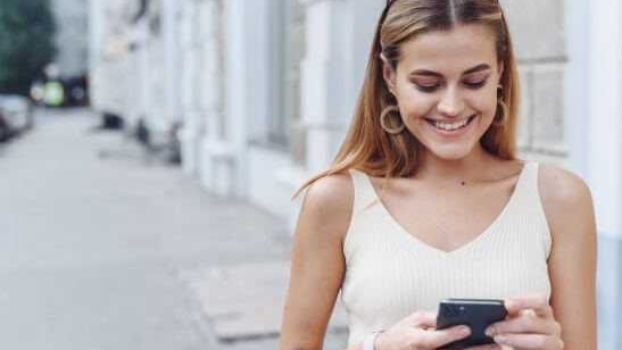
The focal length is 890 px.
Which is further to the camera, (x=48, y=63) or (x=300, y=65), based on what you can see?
(x=48, y=63)

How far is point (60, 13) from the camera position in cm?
7503

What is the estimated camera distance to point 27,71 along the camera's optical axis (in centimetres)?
6408

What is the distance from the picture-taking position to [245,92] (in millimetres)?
11968

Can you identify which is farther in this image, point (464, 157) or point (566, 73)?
point (566, 73)

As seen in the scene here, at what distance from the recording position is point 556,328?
1642mm

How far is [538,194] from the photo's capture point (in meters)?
1.90

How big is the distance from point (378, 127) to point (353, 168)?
11 centimetres

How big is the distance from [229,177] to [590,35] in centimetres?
897

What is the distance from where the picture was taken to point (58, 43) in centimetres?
7461

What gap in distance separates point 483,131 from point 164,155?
18.9 meters

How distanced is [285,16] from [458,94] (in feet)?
32.0

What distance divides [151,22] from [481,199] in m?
23.0

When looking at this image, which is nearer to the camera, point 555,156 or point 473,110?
point 473,110

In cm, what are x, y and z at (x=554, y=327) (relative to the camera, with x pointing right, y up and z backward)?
(45, -28, -164)

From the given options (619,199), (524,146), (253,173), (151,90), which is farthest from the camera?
(151,90)

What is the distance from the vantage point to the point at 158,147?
20045mm

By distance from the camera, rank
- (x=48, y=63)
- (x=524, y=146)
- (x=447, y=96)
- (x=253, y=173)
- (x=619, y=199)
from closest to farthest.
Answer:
(x=447, y=96)
(x=619, y=199)
(x=524, y=146)
(x=253, y=173)
(x=48, y=63)

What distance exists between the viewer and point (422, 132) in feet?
6.14

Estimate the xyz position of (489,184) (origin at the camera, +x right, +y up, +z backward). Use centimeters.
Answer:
(39, -2, -195)

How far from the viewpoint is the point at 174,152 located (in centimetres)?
1948

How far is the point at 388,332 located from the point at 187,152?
50.8 ft

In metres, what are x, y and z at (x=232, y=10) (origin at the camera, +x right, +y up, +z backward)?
(-1.08, 2.26, -12.28)
